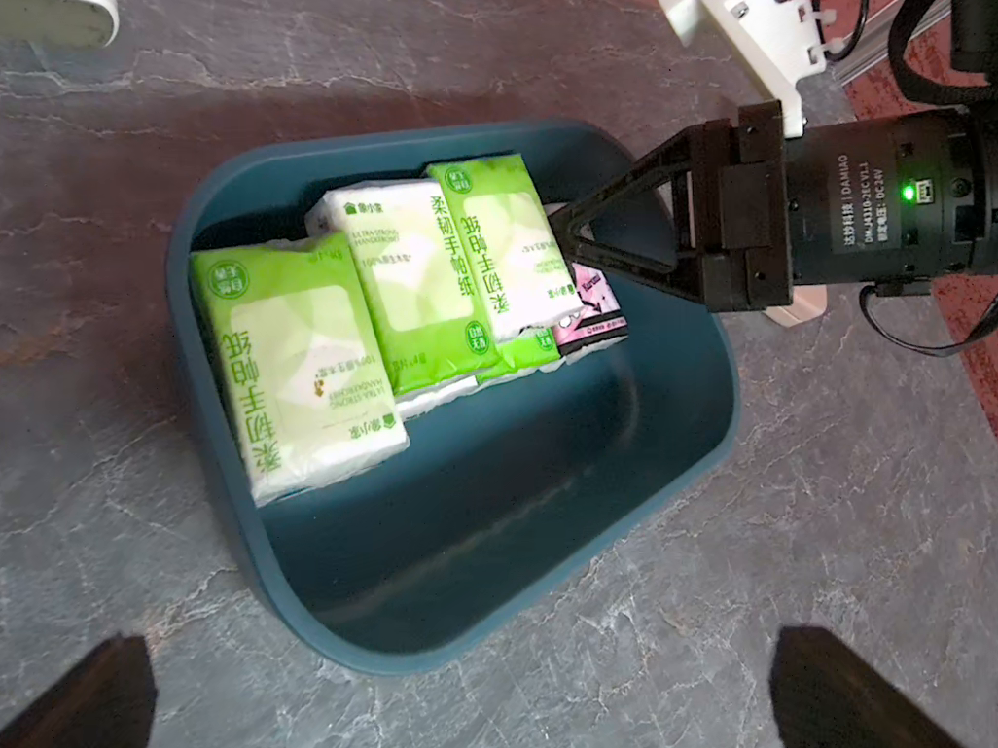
Operator: How much further along its pointing direction must the tool tip go to reach the level of the green-and-white packet at (519, 270)?
[A] 0.34 meters
[B] 0.62 meters
[C] 0.10 meters
[D] 0.18 meters
Robot: D
Operator: How much further along its pointing direction must the tool tip go to reach the level of the green packet at (287, 324)?
[A] 0.21 meters
[B] 0.12 meters
[C] 0.38 meters
[D] 0.06 meters
Robot: B
Operator: Work out how far left or right the green packet at (287, 324) is from the claw.
[A] right by 0.06 meters
[B] left by 0.06 meters
Robot: B
Operator: Would you need to slide right to line up with the green-and-white packet at (519, 270)?
[A] Yes
[B] No
Robot: A
